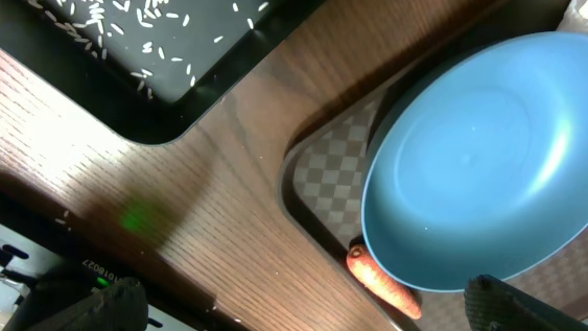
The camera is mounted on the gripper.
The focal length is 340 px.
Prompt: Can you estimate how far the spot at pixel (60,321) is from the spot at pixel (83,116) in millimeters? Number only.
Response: 173

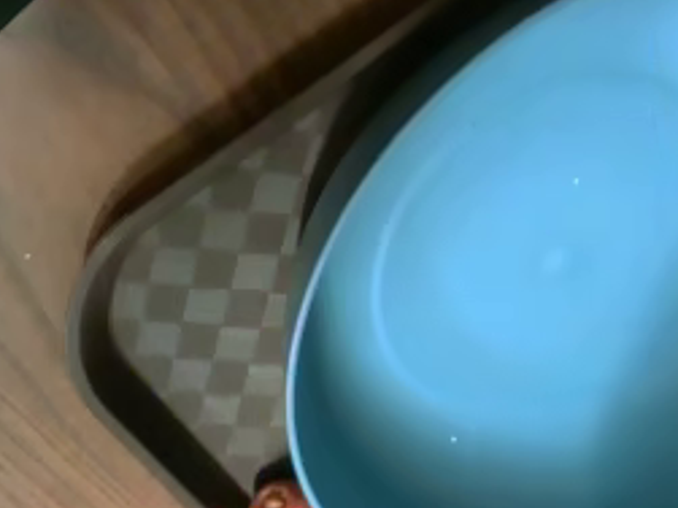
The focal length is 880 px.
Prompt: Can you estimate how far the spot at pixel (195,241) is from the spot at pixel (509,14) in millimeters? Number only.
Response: 99

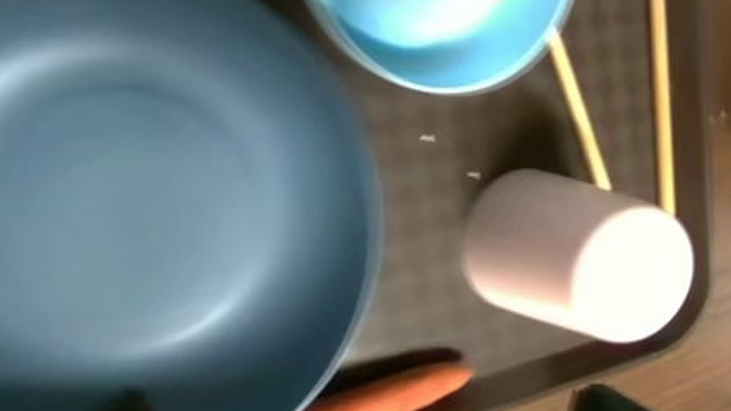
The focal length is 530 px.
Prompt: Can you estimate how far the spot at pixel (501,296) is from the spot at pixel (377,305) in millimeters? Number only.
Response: 62

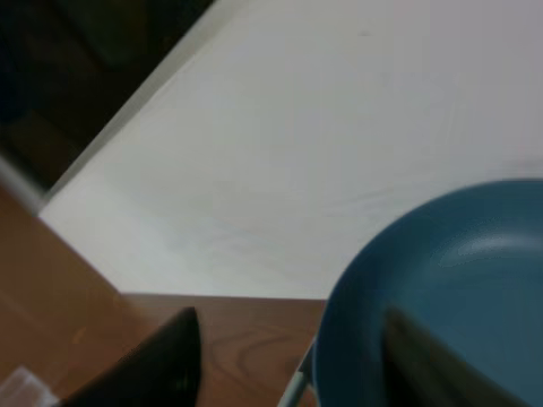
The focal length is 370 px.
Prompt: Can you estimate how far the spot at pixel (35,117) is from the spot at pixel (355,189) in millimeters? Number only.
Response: 1151

